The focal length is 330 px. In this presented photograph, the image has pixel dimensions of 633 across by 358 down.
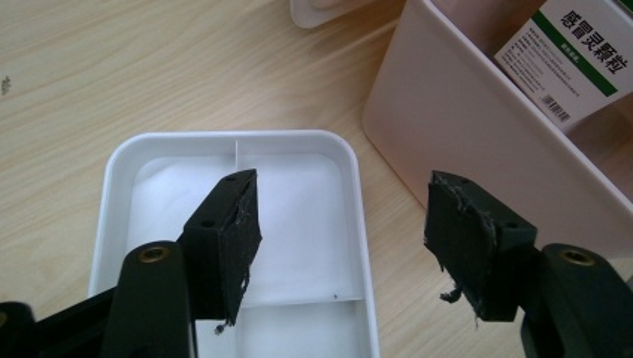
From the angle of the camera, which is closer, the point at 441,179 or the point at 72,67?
the point at 441,179

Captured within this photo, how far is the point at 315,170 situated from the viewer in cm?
23.9

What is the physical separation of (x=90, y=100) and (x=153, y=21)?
8.5cm

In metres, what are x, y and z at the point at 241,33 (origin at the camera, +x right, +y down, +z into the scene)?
(-0.064, -0.124, 0.274)

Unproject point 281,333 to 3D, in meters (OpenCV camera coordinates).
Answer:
(-0.022, 0.096, 0.201)

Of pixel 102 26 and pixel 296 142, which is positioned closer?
pixel 296 142

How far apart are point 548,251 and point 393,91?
136 millimetres

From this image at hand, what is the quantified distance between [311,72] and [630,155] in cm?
27.4

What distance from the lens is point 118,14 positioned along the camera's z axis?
10.56 inches

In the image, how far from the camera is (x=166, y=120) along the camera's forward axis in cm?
24.1

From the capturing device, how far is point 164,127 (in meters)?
0.239

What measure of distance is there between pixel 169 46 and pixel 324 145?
0.154 meters

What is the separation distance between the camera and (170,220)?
8.56 inches

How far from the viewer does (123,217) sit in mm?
209

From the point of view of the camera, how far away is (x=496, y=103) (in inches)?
5.08

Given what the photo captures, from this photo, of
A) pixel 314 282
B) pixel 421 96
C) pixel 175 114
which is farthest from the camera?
pixel 175 114

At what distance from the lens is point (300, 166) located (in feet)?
0.784

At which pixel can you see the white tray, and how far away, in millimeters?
(112,185), 200 millimeters
